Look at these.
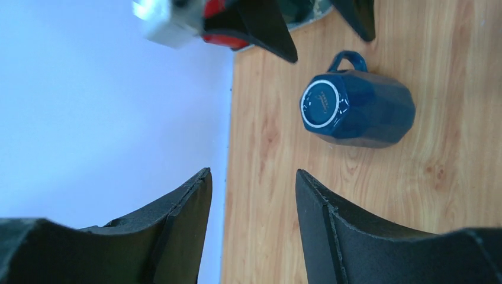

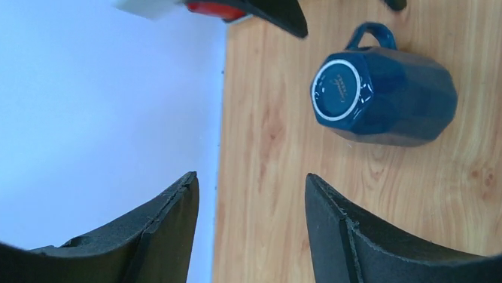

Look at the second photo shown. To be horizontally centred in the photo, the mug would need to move left.
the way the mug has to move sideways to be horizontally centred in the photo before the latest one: left.
